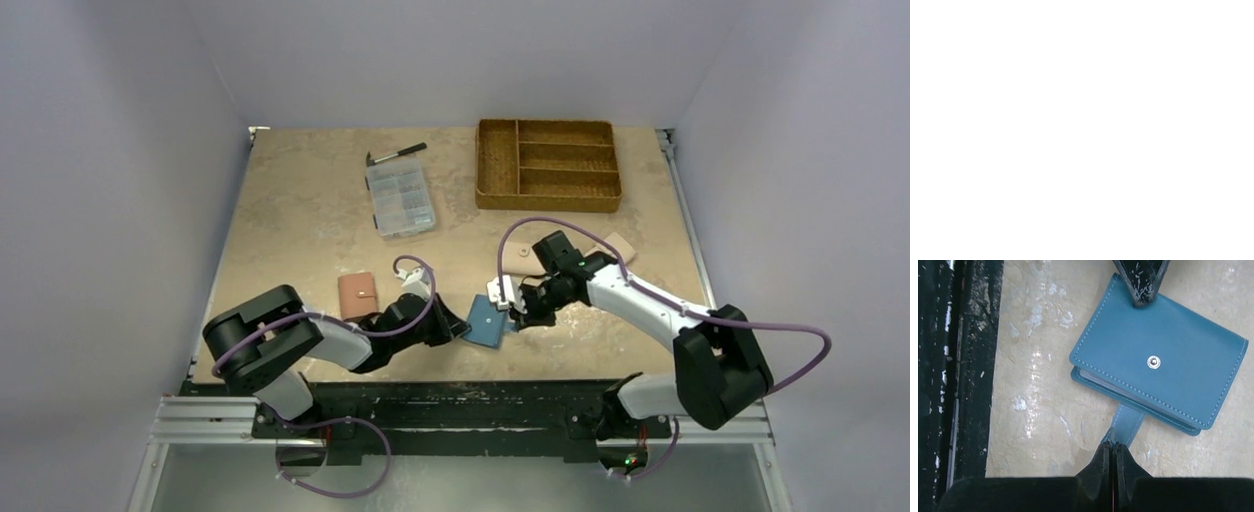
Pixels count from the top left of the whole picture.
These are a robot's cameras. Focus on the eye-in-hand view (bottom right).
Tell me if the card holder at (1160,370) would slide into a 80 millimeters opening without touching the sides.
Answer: No
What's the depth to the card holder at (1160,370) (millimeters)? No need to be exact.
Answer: Approx. 164 millimeters
